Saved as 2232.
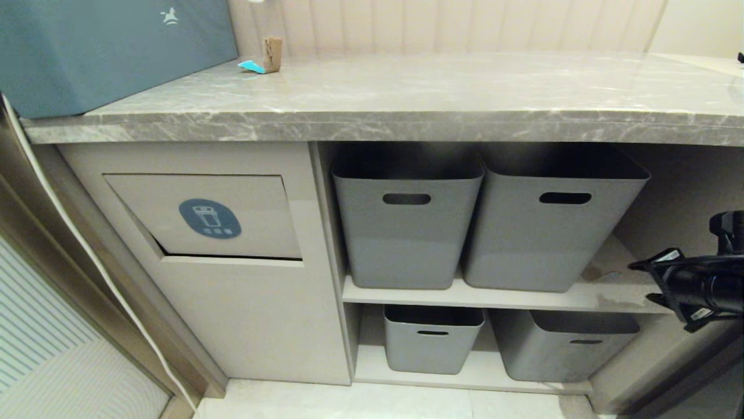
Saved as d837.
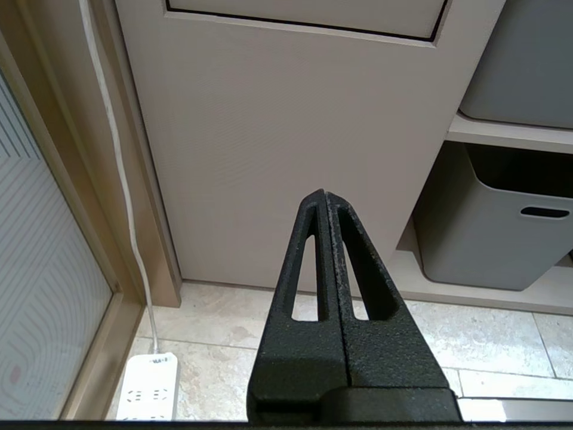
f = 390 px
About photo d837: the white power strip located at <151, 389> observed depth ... 69 centimeters
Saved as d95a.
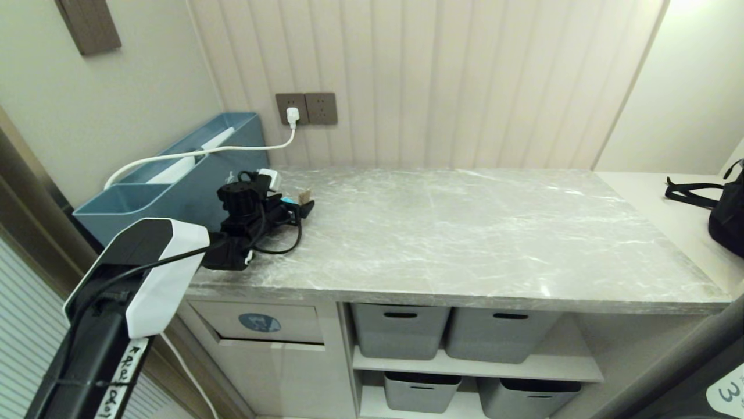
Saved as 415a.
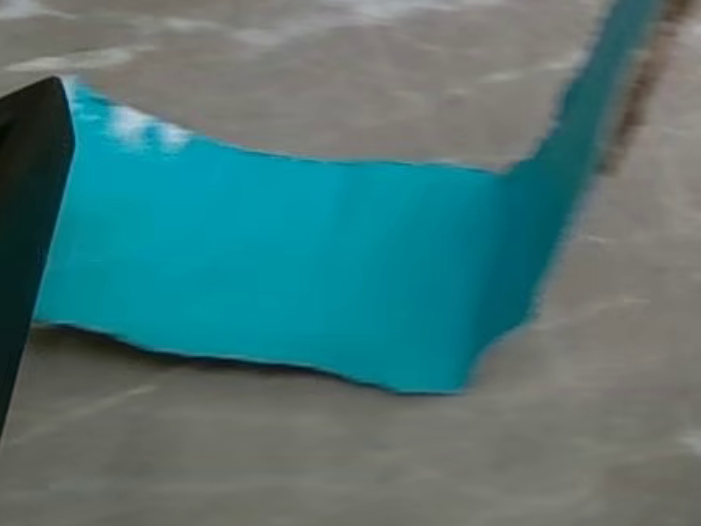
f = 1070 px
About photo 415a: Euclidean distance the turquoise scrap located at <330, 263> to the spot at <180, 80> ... 5 centimeters
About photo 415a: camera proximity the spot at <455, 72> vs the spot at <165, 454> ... The spot at <165, 454>
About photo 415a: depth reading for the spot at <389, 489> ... 14 centimeters
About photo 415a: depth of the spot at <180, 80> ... 18 centimeters
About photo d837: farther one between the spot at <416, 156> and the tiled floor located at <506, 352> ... The tiled floor located at <506, 352>
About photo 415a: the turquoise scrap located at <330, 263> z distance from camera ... 15 centimeters
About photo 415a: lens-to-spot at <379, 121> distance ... 17 centimeters
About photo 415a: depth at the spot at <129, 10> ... 19 centimeters
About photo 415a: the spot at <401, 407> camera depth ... 14 centimeters
